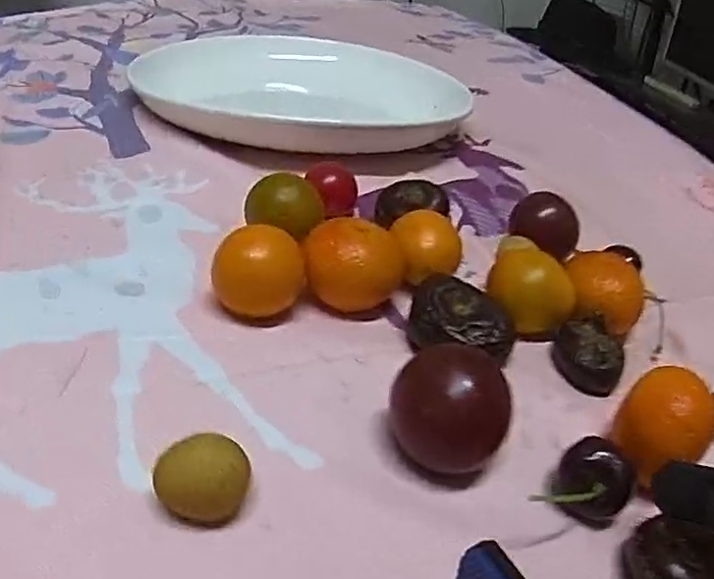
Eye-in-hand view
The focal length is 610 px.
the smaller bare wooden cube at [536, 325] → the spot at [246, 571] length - Not in frame
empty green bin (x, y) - Not in this picture
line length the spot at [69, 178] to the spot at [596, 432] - 303 mm
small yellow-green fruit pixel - [201, 477]
